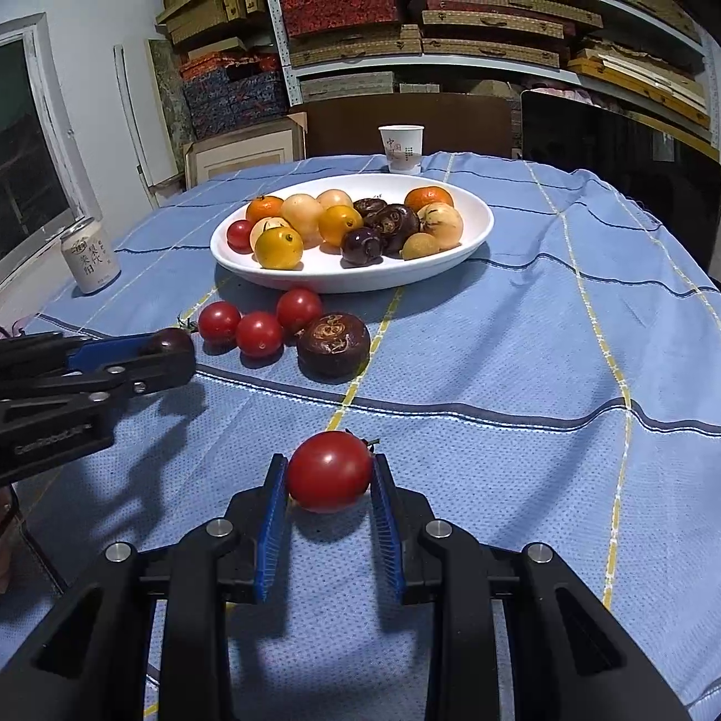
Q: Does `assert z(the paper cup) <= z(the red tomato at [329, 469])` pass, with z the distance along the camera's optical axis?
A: No
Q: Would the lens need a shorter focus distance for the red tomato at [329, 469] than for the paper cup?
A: Yes
